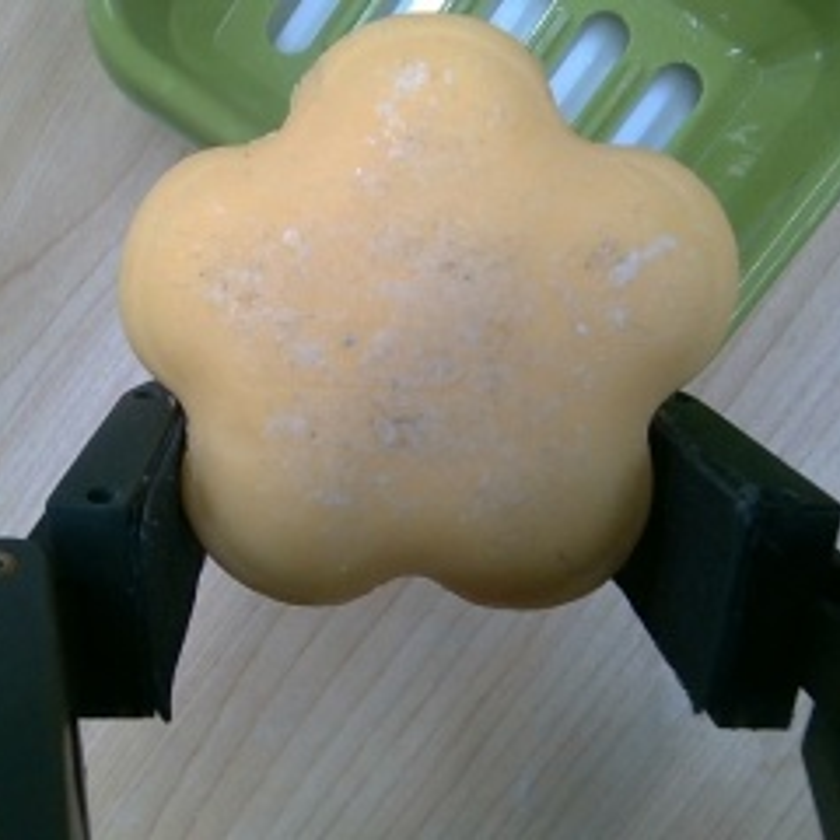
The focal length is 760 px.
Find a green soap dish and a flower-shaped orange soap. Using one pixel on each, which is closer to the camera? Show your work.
Green soap dish: at (771, 85), depth: about 13.8 cm
Flower-shaped orange soap: at (432, 278), depth: about 6.3 cm
Compare the depths: 6.3 < 13.8
Closer to the camera: flower-shaped orange soap
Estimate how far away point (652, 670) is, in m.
0.17
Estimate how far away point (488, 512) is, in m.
0.07
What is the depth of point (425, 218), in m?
0.06
